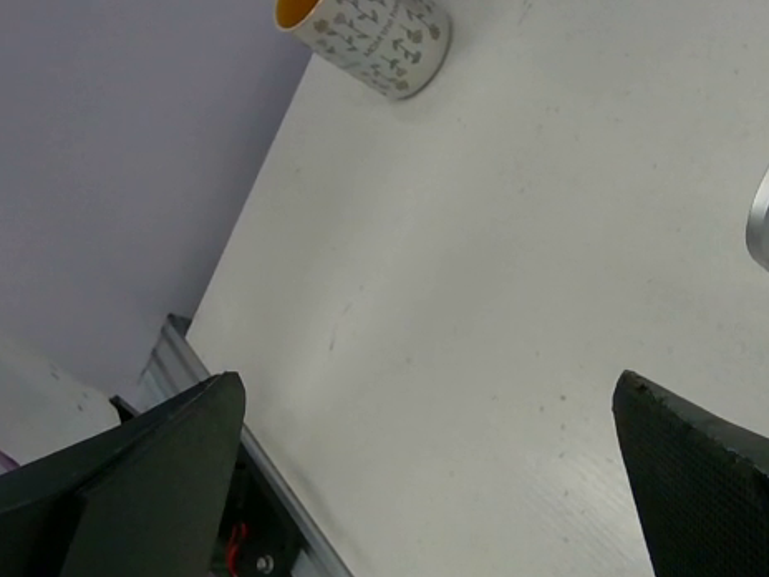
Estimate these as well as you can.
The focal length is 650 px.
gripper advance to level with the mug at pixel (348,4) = 380 mm
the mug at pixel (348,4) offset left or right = 58 mm left
